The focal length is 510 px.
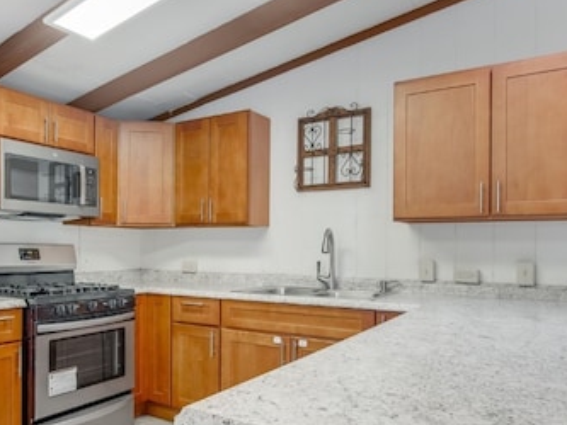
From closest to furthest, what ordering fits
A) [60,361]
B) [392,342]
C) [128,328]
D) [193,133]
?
[392,342], [60,361], [128,328], [193,133]

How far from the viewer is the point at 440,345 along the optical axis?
1.43 m

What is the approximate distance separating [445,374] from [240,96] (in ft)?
10.6

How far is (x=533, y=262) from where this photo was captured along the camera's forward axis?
3.09 metres

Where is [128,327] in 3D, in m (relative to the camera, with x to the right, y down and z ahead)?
(-1.00, 0.74, 3.08)

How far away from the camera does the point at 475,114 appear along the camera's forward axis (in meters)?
2.86

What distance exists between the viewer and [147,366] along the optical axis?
132 inches

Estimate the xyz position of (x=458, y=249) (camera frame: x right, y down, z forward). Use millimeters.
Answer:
(997, 234, 3251)

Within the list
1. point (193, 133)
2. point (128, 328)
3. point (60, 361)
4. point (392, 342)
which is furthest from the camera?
point (193, 133)

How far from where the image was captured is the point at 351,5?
3268mm

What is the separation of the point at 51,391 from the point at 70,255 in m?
1.16

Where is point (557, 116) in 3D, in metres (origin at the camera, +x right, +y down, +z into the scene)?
(1.24, -0.43, 2.73)

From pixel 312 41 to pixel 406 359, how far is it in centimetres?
278

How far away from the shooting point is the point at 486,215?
2.79 meters

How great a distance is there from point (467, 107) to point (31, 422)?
2807 millimetres

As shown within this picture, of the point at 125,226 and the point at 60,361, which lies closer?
the point at 60,361

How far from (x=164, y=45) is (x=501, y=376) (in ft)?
8.90

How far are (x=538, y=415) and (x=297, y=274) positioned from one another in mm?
2840

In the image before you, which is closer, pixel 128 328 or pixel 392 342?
pixel 392 342

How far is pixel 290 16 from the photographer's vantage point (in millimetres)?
3069

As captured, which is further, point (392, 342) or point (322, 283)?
point (322, 283)

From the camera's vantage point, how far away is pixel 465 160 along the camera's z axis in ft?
9.39

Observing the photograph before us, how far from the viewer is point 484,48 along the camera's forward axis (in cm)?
336
